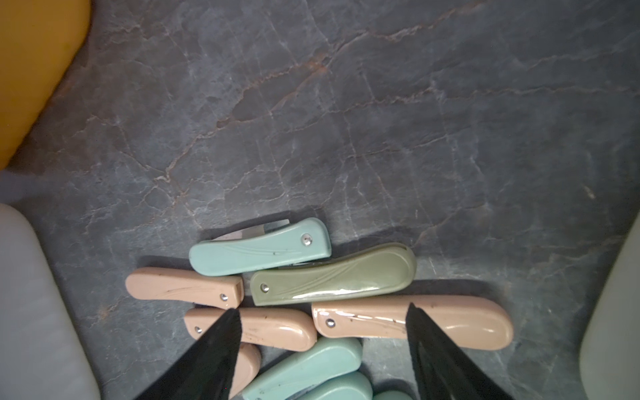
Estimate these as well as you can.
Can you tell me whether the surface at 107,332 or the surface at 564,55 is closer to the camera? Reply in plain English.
That would be the surface at 564,55.
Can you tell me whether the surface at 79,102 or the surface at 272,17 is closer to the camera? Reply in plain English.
That would be the surface at 272,17.
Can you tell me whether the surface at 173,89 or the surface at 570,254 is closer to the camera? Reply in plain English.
That would be the surface at 570,254.
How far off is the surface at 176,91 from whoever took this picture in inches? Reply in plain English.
Looks like 5.6 inches.
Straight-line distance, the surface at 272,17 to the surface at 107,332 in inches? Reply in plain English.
My estimate is 10.9 inches.
